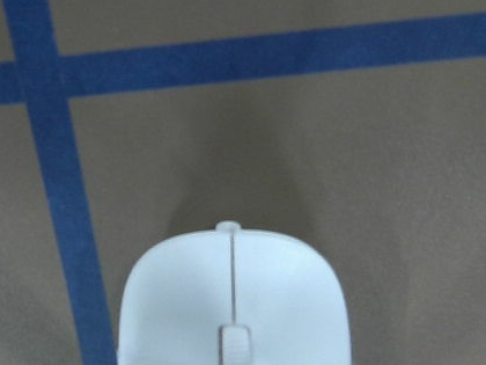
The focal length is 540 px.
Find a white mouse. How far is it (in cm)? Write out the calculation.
Position in the image: (235, 333)
Endpoints: (119, 327), (347, 327)
Size in pixels = 347 − 119 = 228 px
Physical size ≈ 5.6 cm
Distance from the camera = focal length × physical size / size in pixels = 540 × 5.6 / 228 = 13.3 cm
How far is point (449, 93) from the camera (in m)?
0.126
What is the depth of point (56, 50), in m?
0.123
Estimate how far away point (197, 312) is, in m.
0.128
